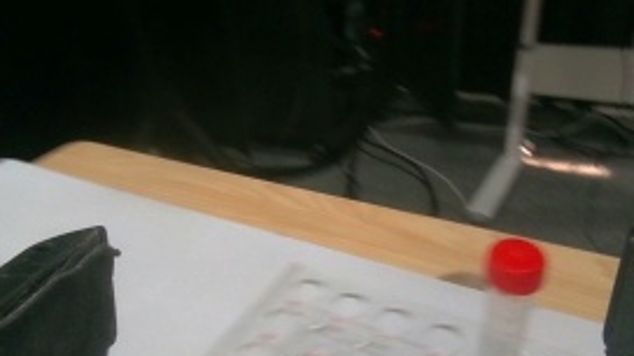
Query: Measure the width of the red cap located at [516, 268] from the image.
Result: 0.7 in
